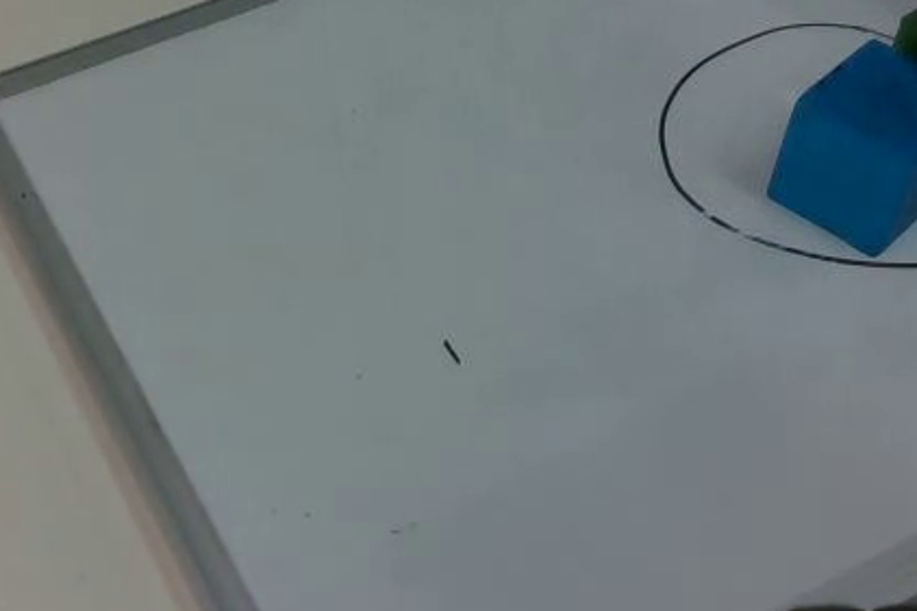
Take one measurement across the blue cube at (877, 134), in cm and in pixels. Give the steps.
Actual size ≈ 6.7 cm
Edge pixels: (828, 229), (916, 62)
Size in pixels = sqrt((916 - 828)^2 + (229 - 62)^2) = 189 px
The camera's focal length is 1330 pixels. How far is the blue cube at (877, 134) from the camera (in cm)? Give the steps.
Depth = focal length * actual size / size in pixels = 1330 * 6.7 / 189 = 47.1 cm
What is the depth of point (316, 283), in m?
0.51
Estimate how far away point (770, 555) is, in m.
0.43
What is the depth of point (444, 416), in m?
0.47
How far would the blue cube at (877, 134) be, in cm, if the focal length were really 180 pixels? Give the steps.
Depth = focal length * actual size / size in pixels = 180 * 6.7 / 189 = 6.4 cm
